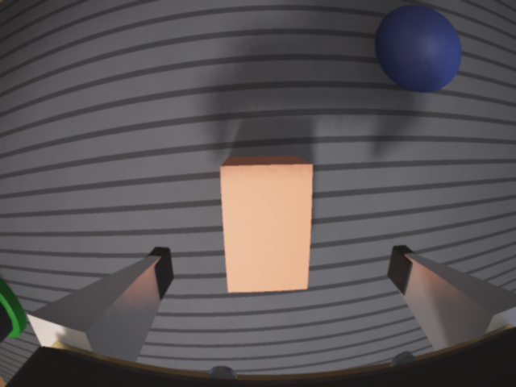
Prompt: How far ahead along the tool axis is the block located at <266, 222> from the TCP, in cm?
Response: Roughly 3.7 centimetres ahead of the tips.

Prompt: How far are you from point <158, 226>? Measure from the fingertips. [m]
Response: Something like 0.125 metres.

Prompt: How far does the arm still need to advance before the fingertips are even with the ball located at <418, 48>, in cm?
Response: That'd be 3.6 centimetres.

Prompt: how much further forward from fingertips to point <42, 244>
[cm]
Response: Close to 8.1 centimetres.

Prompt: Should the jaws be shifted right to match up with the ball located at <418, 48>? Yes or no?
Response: Yes

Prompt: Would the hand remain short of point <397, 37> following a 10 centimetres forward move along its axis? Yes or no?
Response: No

